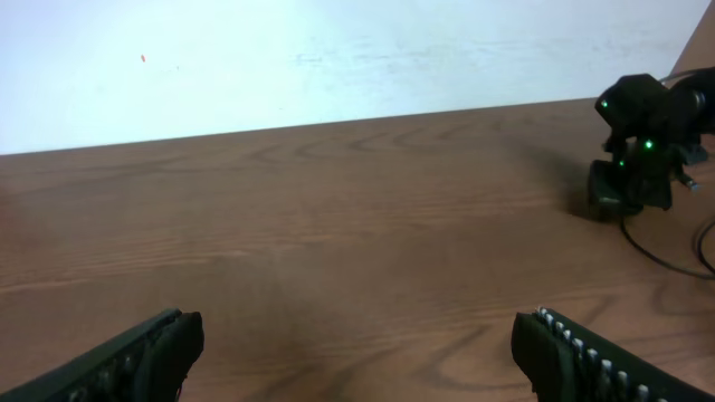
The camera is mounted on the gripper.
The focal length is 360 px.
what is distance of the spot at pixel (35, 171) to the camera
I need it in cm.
About 66.9 centimeters.

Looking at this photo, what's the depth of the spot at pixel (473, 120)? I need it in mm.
About 849 millimeters.

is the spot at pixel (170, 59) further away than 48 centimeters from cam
Yep.

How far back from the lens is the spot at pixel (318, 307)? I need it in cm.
About 47.2 centimeters.

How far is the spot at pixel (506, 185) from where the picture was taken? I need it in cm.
About 67.0 centimeters.

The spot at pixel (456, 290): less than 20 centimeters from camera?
Nope.

